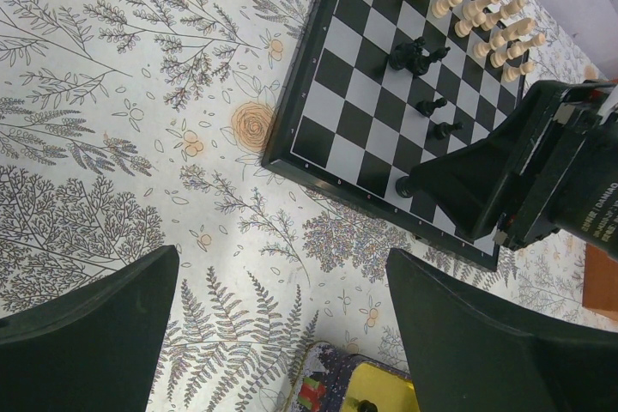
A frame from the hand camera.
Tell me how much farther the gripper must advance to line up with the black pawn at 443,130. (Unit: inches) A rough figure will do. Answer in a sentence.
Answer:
Looking down the gripper's axis, the fingertips are behind the black pawn at 443,130 by 8 inches.
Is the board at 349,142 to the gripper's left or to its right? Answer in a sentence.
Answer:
Relative to my fingers, the board at 349,142 is on my right.
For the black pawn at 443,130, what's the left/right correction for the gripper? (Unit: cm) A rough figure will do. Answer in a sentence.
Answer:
I need to move sideways to line up with the black pawn at 443,130, and the move is 15 centimeters to the right.
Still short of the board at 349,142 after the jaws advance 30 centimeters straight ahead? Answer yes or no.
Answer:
no
